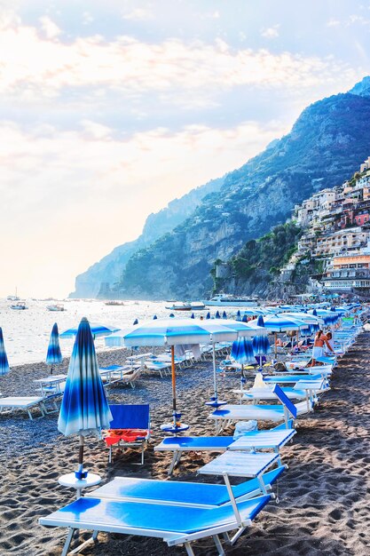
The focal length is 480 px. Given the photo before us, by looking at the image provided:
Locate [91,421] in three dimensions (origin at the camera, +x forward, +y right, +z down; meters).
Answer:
(4.79, -0.94, 1.44)

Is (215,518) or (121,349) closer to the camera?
(215,518)

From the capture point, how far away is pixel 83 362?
482cm

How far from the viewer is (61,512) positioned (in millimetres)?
3893

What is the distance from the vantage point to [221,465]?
14.2 feet

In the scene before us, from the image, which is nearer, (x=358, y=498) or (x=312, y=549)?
(x=312, y=549)

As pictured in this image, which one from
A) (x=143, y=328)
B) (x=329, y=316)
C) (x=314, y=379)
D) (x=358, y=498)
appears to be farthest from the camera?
(x=329, y=316)

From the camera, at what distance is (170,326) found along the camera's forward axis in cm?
671

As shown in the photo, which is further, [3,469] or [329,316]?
[329,316]

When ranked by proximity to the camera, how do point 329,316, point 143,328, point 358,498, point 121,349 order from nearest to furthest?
point 358,498, point 143,328, point 329,316, point 121,349

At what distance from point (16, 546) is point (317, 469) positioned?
3585 mm

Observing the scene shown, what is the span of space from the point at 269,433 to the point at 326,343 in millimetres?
10762

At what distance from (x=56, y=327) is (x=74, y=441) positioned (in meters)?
8.88

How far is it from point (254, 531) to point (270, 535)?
0.16 metres

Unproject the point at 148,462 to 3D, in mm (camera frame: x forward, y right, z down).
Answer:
(6887, -525, 2655)

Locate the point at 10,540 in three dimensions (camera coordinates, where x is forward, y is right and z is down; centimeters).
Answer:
(452, -165, 248)

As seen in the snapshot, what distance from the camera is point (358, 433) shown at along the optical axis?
7.54 meters

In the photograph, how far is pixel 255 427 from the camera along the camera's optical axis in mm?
7242

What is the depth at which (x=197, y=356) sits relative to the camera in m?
8.10

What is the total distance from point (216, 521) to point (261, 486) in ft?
2.07

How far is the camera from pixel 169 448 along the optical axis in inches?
237

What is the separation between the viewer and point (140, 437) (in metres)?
7.01

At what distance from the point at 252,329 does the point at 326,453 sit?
85.5 inches
